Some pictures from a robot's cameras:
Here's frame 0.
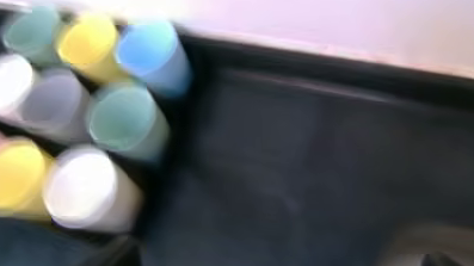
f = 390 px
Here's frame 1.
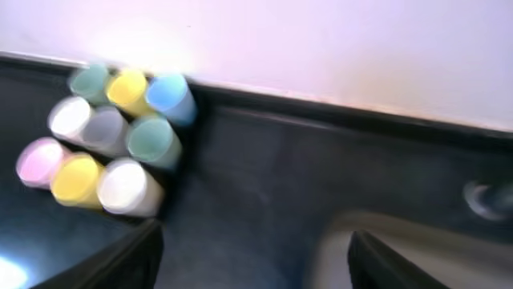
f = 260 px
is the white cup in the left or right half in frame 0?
left
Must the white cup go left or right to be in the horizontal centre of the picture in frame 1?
right
